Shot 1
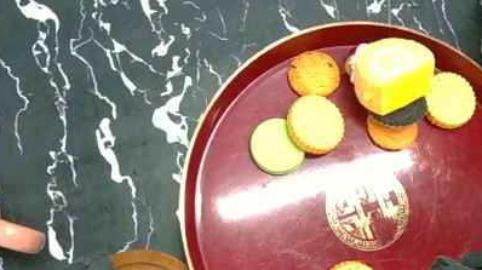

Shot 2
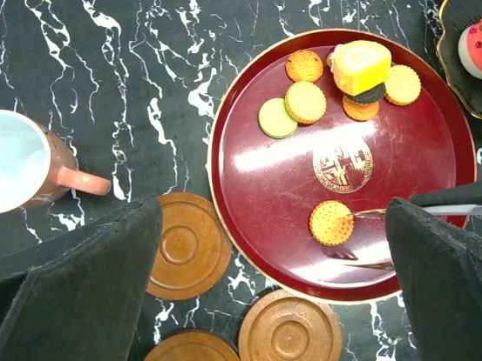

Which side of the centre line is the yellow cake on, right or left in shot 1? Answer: Right
